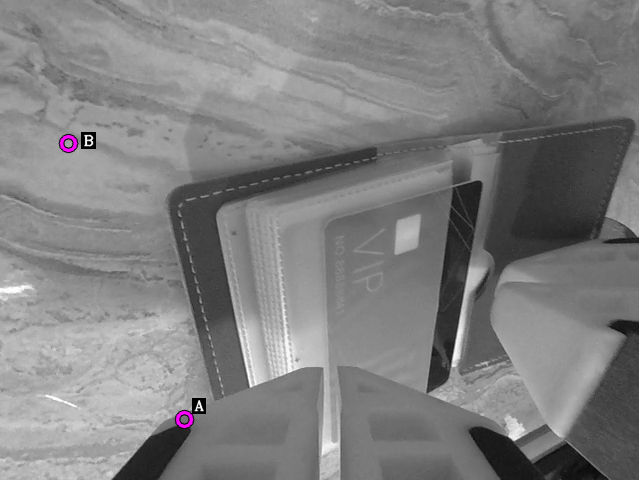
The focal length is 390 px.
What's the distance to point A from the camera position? around 0.066 m
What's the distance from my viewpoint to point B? around 0.078 m
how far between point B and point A around 0.059 m
